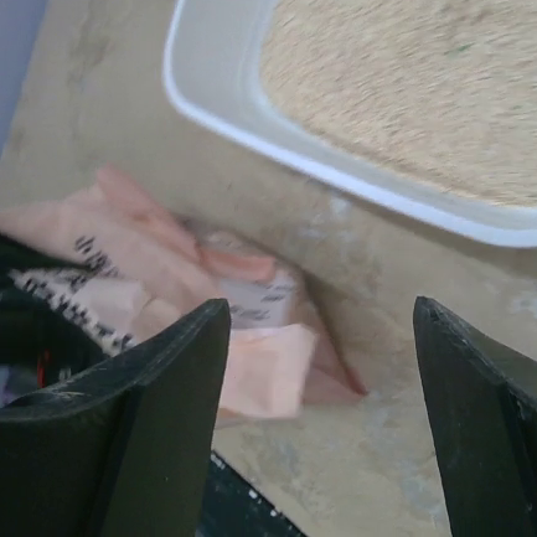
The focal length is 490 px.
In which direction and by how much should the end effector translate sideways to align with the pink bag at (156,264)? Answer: 10.9 cm to the left
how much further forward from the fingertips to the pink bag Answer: 11.3 cm
